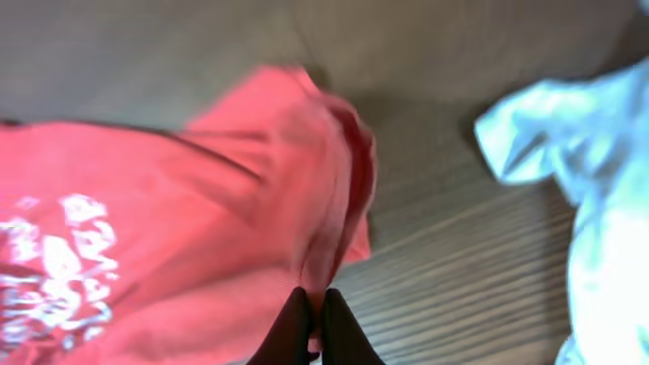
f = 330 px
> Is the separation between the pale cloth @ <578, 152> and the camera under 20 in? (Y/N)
Y.
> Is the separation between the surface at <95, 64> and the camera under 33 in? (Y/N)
Y.
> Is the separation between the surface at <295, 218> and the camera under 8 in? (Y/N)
N.
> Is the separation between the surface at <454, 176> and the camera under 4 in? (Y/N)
N.
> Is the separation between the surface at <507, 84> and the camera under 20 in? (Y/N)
Y.
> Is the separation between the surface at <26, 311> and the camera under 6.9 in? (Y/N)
N.
